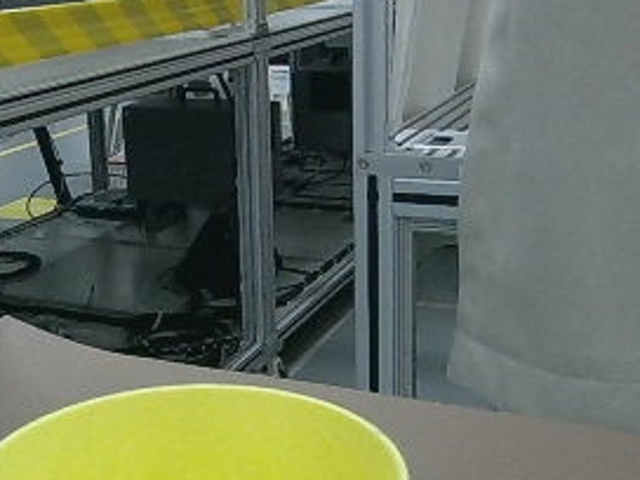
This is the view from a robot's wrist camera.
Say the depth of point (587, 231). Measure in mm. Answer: 972 mm
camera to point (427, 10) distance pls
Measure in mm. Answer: 1246 mm
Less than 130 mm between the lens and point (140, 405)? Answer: no
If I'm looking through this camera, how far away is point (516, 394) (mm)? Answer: 1026 mm
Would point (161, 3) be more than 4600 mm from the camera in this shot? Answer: no
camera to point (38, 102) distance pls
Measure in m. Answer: 1.557 m
